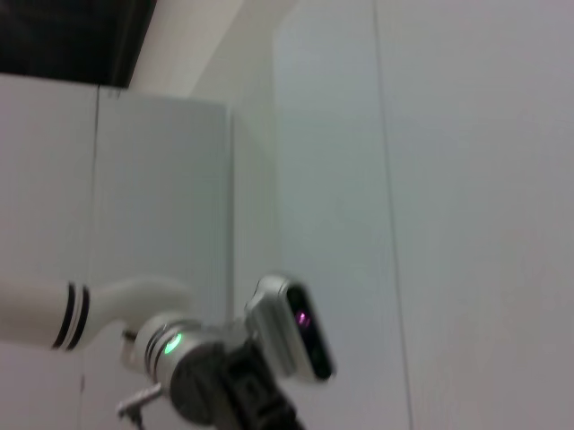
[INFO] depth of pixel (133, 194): 1181 millimeters.
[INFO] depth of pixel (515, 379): 502 millimeters.
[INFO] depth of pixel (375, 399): 695 millimeters.
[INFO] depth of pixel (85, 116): 1189 millimeters.
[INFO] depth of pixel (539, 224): 487 millimeters.
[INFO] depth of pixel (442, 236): 597 millimeters.
